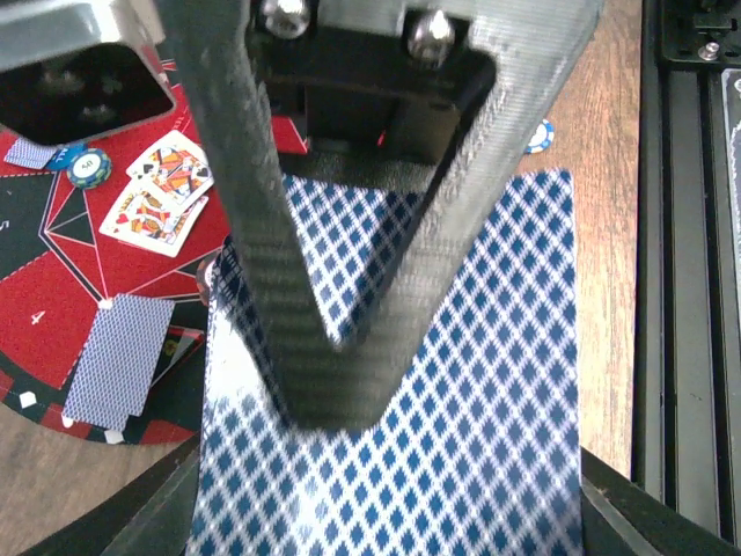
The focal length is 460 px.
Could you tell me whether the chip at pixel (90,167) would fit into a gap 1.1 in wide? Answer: no
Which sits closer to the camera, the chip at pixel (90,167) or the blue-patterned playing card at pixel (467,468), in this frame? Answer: the blue-patterned playing card
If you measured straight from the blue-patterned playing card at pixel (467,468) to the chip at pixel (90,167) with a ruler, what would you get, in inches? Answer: 18.4 in
